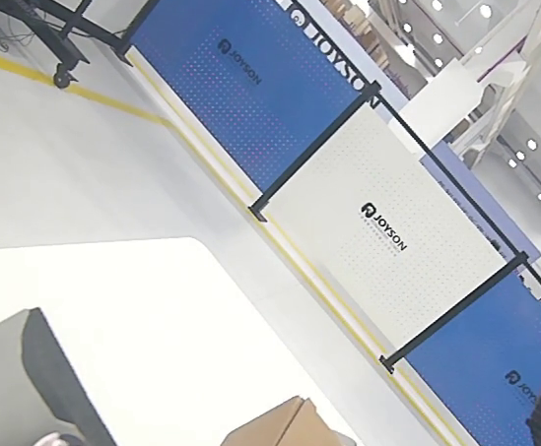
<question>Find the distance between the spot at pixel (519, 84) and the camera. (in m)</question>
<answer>The range from the camera to the spot at pixel (519, 84) is 6.539 meters.</answer>
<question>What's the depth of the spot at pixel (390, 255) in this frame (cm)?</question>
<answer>The estimated depth of the spot at pixel (390, 255) from the camera is 312.6 centimeters.</answer>
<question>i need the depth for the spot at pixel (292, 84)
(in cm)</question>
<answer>Relative to the camera, the spot at pixel (292, 84) sits at a depth of 337.8 centimeters.</answer>
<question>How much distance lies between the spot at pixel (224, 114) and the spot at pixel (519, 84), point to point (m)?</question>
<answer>The 3D distance between the spot at pixel (224, 114) and the spot at pixel (519, 84) comes to 4.907 meters.</answer>
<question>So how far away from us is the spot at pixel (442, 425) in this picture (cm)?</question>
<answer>From the viewpoint of this photo, the spot at pixel (442, 425) is 298.9 centimeters away.</answer>
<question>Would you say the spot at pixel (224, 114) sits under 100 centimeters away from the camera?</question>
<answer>No.</answer>
